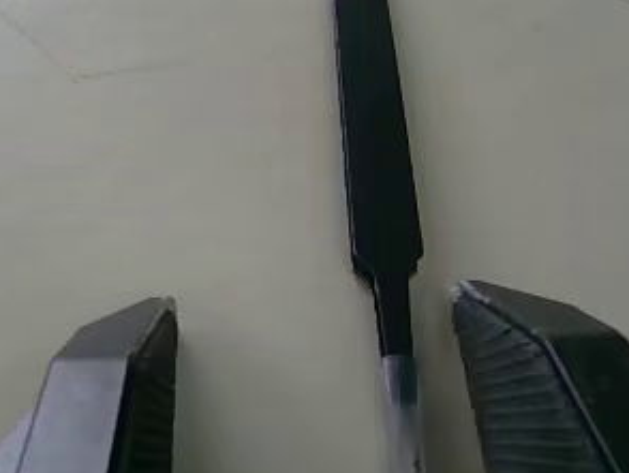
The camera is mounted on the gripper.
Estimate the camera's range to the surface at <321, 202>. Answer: 118 millimeters
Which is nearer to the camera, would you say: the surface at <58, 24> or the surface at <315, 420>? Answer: the surface at <315, 420>
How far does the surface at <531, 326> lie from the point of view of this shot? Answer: 81 millimeters
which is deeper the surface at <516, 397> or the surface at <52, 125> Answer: the surface at <52, 125>
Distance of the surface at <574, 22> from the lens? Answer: 145 millimeters
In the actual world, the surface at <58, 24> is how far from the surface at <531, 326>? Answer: 87 millimeters
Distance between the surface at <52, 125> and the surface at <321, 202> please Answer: 40 millimeters
